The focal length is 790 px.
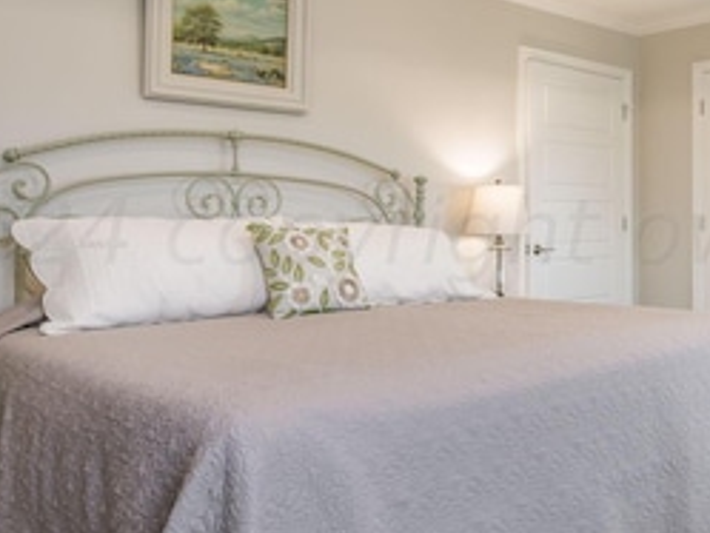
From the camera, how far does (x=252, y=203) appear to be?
3.81m

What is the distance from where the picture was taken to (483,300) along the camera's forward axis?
11.5 ft

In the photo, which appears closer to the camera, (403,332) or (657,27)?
(403,332)

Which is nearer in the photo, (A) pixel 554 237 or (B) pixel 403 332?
(B) pixel 403 332

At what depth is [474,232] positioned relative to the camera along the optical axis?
168 inches

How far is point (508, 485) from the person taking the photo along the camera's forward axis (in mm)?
1786

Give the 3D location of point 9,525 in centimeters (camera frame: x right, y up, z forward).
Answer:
(-85, -67, 237)

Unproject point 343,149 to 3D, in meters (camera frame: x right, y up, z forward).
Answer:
(-0.03, 0.59, 4.06)

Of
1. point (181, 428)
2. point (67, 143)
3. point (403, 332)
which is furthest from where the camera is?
point (67, 143)

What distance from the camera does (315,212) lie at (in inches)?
157

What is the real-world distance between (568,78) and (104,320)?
10.9 feet

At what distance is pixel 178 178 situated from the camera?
364 cm

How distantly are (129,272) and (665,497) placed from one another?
74.0 inches

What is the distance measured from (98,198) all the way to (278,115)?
2.87 ft

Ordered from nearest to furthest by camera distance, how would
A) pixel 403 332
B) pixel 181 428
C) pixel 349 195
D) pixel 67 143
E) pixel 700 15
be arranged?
pixel 181 428 → pixel 403 332 → pixel 67 143 → pixel 349 195 → pixel 700 15

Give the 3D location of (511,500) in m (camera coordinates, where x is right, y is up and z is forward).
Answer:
(0.36, -0.53, 1.79)

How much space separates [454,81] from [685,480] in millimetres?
2840

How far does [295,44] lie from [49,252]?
4.88ft

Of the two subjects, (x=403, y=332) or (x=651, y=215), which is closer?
(x=403, y=332)

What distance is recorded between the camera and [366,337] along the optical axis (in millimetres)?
2424

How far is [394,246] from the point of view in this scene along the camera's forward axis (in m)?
3.50

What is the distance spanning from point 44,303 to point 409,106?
212 cm

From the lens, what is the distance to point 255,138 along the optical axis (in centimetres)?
380
